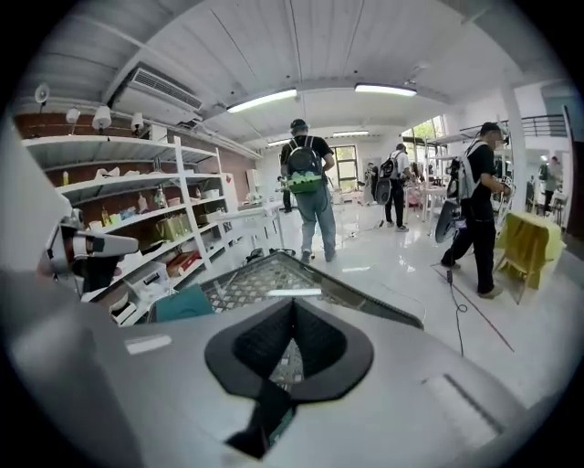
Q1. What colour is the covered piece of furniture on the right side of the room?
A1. Yellow

Q2. Please determine how far apart the spot @ <265, 280> and pixel <334, 246> are.
A2. 1.29 meters

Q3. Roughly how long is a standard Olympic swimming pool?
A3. 50 metres

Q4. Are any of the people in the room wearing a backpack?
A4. Yes, several are.

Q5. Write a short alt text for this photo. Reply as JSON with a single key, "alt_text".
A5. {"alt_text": "Fisheye view of a bright white room with shelves along the left wall and people standing and walking about."}

